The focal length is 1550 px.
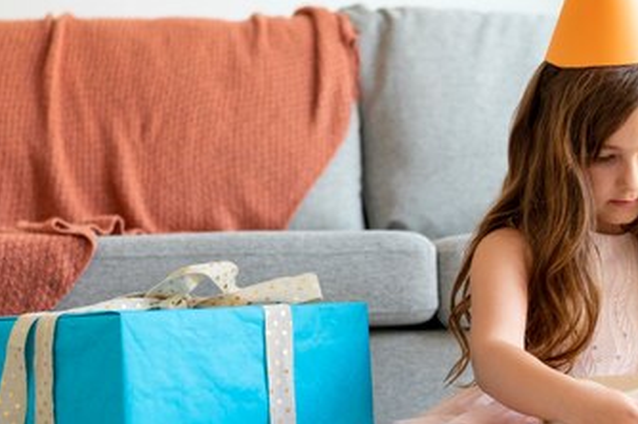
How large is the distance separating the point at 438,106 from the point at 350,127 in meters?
0.16

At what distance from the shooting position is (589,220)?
5.14 ft

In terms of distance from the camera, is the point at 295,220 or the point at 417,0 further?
the point at 417,0

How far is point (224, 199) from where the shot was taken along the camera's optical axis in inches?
102

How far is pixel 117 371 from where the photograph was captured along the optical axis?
1.41 m

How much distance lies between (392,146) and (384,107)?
0.24 ft

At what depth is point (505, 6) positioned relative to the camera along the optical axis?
3.21 meters

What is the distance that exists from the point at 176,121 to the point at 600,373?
1.23 m

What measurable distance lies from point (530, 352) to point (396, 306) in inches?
21.3

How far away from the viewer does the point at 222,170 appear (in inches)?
102

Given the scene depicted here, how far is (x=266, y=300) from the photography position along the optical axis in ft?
5.34

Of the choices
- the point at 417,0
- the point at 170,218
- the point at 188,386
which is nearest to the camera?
the point at 188,386

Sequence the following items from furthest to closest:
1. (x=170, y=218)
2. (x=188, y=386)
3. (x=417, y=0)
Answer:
(x=417, y=0) → (x=170, y=218) → (x=188, y=386)

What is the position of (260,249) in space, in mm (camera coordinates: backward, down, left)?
(-2124, 51, 79)

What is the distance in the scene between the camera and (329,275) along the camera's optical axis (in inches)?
82.8

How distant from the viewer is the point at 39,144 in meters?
2.61

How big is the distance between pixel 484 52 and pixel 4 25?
2.74ft

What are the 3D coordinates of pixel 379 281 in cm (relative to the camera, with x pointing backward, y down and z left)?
(-210, 9, -8)

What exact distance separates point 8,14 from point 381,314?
1.34 metres

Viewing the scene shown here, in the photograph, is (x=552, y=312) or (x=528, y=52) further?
(x=528, y=52)

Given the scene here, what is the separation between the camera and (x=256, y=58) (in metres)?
2.71

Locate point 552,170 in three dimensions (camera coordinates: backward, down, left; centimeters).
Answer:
(-158, -4, -24)
